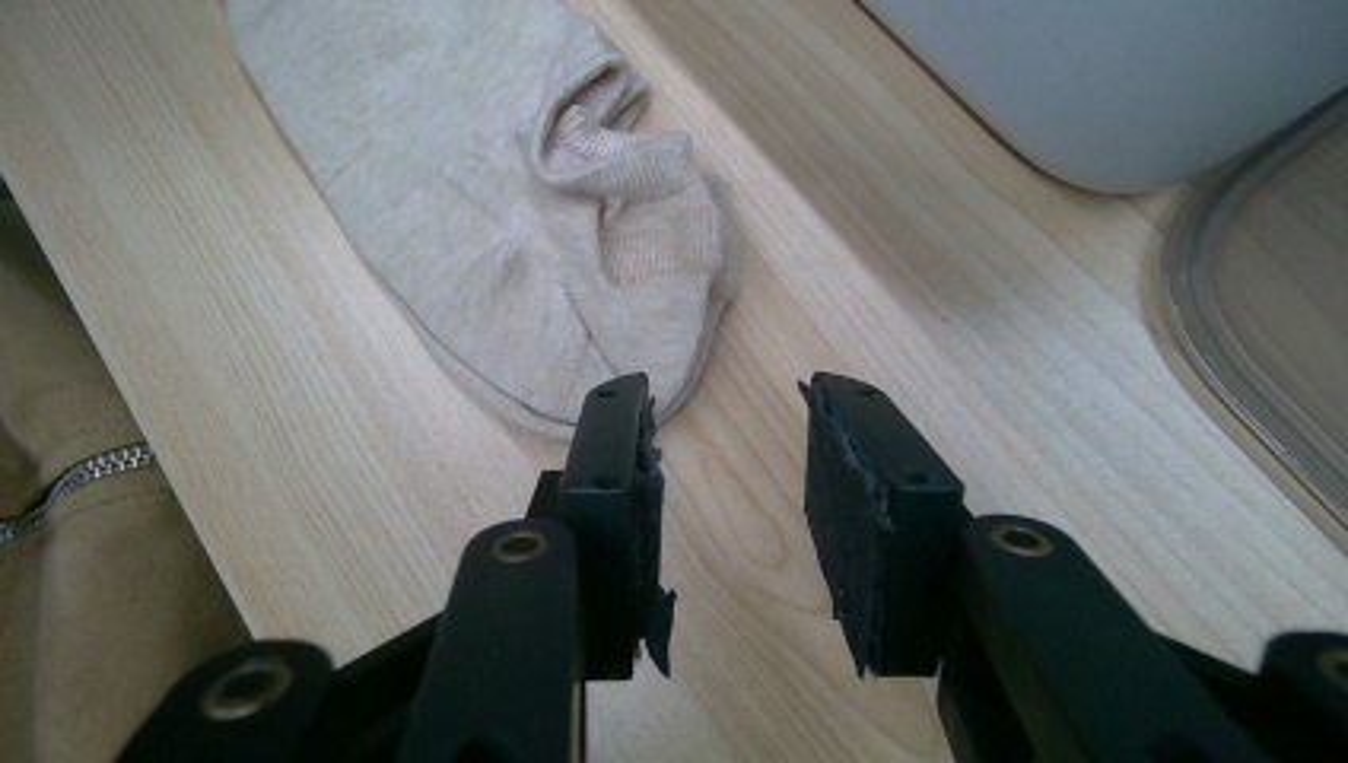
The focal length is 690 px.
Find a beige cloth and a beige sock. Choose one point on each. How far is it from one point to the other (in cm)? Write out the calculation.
Beige cloth: pixel (119, 611), depth ~ 17.7 cm
Beige sock: pixel (532, 214), depth ~ 17.3 cm
Difference in the image plane ~ 14.8 cm
Depth difference = 17.7 - 17.3 = 0.4 cm
Distance = sqrt(difference in the image plane**2 + depth difference**2) = sqrt(14.8**2 + 0.4**2) = 14.8 cm
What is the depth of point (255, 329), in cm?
18.5
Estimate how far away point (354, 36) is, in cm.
19.9
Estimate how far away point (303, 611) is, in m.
0.168
